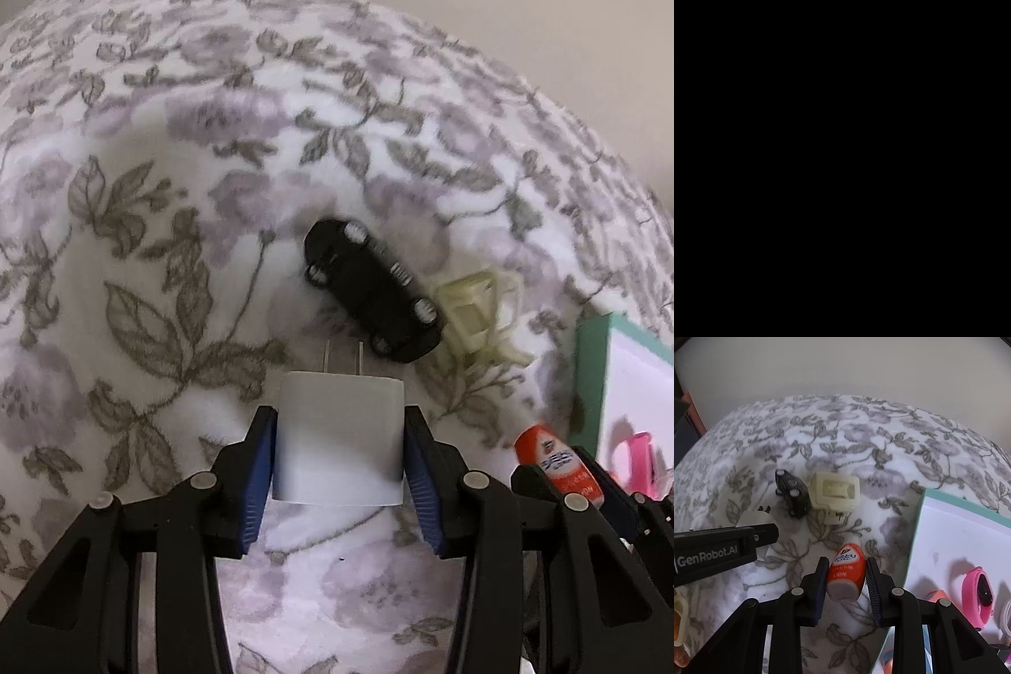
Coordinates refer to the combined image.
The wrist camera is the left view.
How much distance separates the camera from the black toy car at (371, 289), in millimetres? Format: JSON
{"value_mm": 144}
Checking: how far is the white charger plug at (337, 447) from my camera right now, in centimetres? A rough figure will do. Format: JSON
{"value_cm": 10}
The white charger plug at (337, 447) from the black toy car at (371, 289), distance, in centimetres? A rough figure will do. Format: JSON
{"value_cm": 7}
